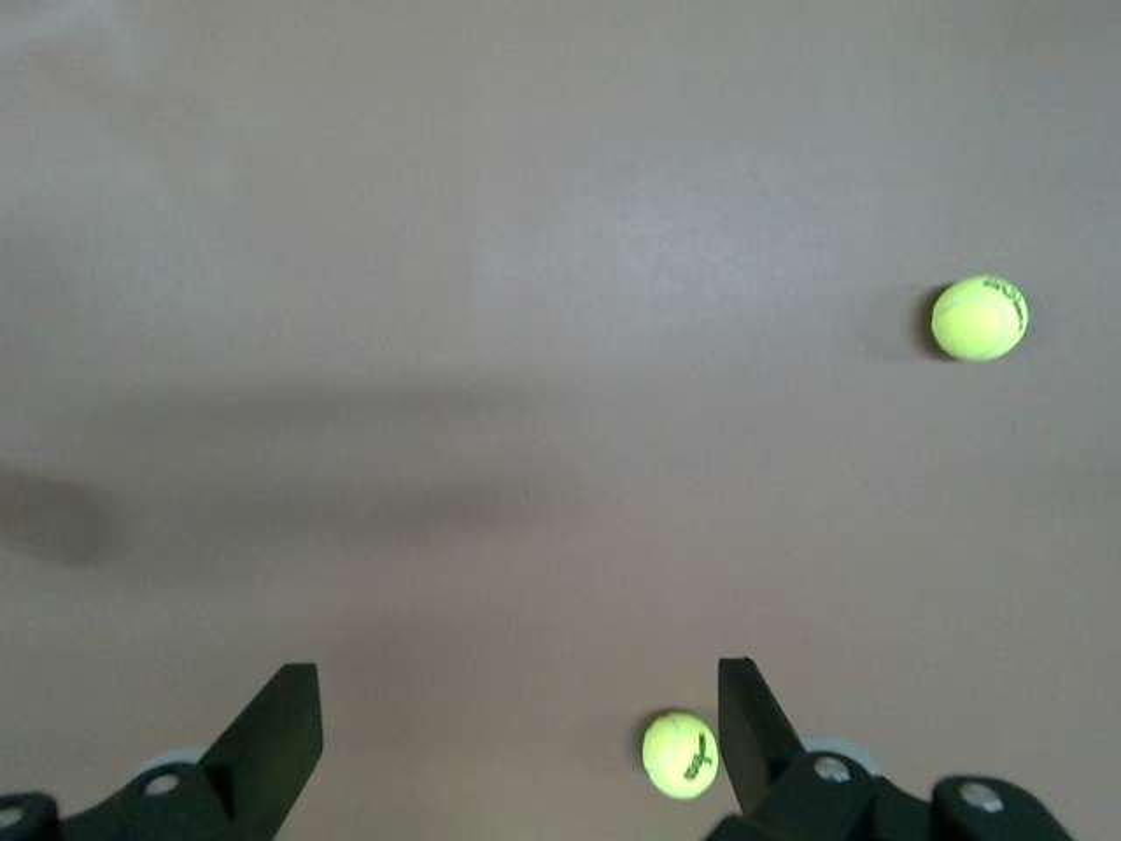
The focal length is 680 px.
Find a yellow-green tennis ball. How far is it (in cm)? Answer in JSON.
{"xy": [978, 323], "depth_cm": 53.0}
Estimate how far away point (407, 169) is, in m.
0.56
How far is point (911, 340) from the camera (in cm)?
58.2
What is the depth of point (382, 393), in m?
0.60
